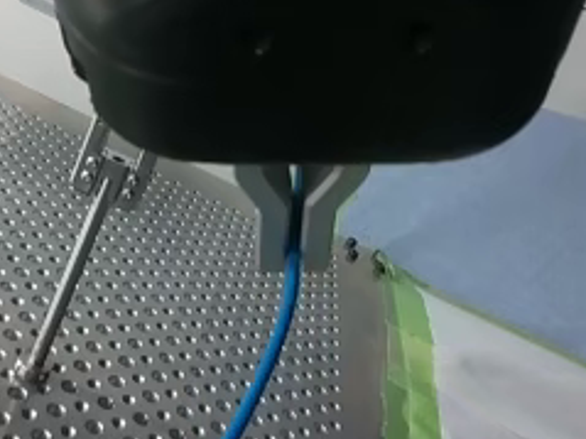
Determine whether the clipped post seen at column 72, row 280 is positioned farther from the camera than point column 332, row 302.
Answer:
no
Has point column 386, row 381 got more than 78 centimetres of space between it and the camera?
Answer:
no
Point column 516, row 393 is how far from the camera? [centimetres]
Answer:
62.6 centimetres
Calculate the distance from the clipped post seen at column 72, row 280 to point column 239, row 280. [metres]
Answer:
0.227 metres
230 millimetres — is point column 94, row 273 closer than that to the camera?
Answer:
no
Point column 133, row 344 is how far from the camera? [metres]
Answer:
0.431 metres
